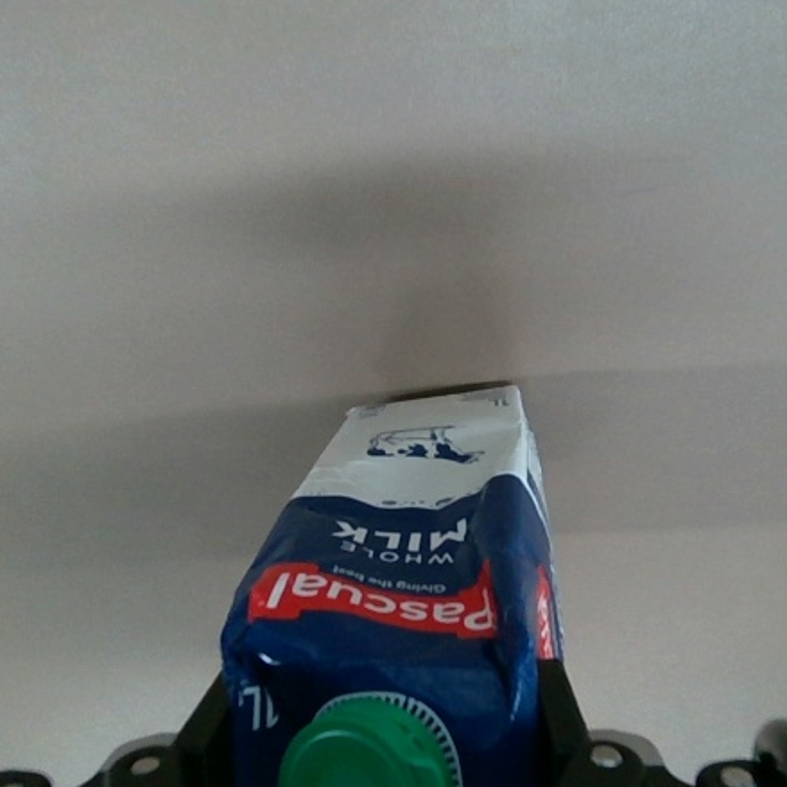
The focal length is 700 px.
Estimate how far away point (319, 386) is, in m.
0.31
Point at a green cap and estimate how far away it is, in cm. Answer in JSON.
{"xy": [370, 784], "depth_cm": 11.1}
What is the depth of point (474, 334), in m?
0.29
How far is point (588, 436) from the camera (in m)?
0.30
